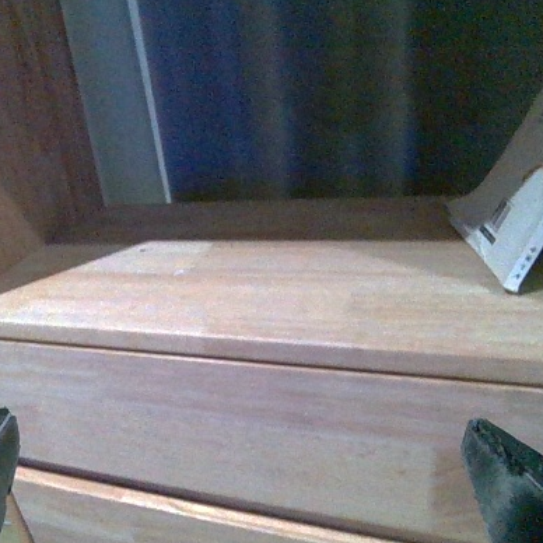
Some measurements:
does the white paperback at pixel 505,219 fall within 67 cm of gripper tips Yes.
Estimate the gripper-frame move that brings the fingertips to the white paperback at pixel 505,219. Right 22.2 cm, down 7.1 cm, forward 30.8 cm.
